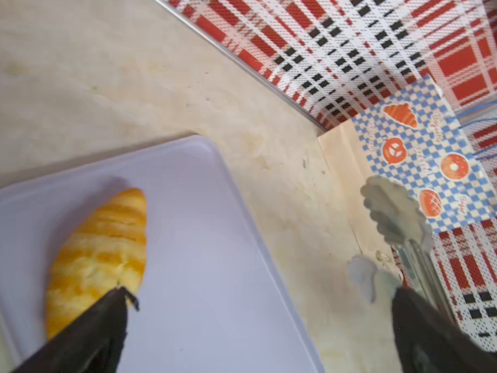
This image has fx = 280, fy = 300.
the golden fake bread horizontal side vs hand ... left
end effector to the golden fake bread axial ... 4 inches
